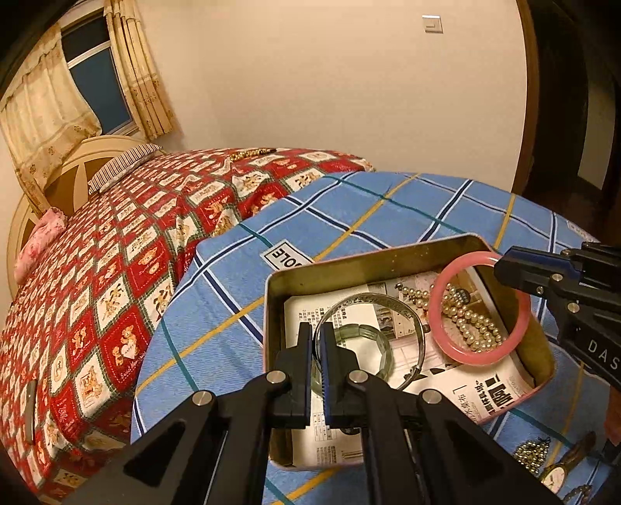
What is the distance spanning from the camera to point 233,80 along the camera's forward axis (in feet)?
4.53

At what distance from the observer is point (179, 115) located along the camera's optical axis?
1.58 m

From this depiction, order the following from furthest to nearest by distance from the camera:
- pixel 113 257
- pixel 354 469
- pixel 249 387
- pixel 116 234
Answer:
pixel 116 234 > pixel 113 257 > pixel 354 469 > pixel 249 387

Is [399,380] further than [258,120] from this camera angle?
No

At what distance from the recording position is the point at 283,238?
27.9 cm

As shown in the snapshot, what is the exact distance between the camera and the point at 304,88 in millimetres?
1167

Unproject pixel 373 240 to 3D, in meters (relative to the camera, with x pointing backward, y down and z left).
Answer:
(-0.258, -0.031, -0.068)

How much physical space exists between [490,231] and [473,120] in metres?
0.98

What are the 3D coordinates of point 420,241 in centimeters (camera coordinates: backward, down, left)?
(-24.5, -2.9, -12.0)

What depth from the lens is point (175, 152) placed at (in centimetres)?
173.7

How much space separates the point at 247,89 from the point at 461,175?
158.5 cm

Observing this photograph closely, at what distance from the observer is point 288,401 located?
0.07 meters

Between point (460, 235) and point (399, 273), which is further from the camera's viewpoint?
point (399, 273)

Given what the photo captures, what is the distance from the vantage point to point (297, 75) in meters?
1.11

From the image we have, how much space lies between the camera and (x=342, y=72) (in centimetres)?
96.6

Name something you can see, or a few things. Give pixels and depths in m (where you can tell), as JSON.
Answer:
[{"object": "pink bangle", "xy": [520, 334]}, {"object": "pearl necklace", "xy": [469, 317]}, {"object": "gold bead chain", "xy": [529, 453]}, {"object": "pink tin box", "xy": [438, 248], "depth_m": 0.193}, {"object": "cloth", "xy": [349, 210], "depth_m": 0.298}, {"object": "wristwatch", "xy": [558, 474]}]

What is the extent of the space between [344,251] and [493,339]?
176 mm

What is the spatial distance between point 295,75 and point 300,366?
1.61m
